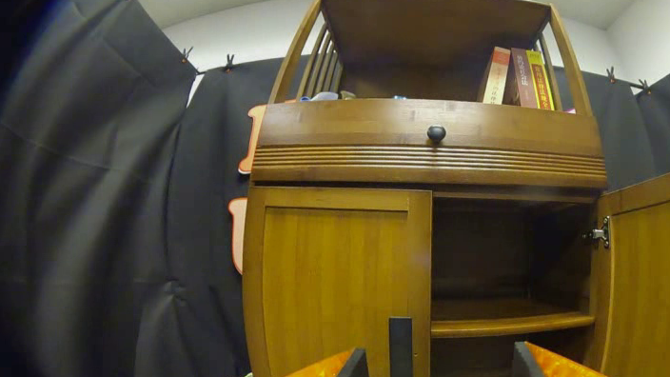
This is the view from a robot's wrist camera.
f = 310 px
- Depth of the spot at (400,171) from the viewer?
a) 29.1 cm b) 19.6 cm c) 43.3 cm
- c
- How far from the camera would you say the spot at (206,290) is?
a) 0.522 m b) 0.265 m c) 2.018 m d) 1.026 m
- d
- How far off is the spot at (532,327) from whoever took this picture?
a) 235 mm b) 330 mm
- b
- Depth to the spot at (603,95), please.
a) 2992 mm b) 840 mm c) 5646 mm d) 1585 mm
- b
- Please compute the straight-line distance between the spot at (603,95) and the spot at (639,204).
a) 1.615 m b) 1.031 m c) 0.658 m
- b
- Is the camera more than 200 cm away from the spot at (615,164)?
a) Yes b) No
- b
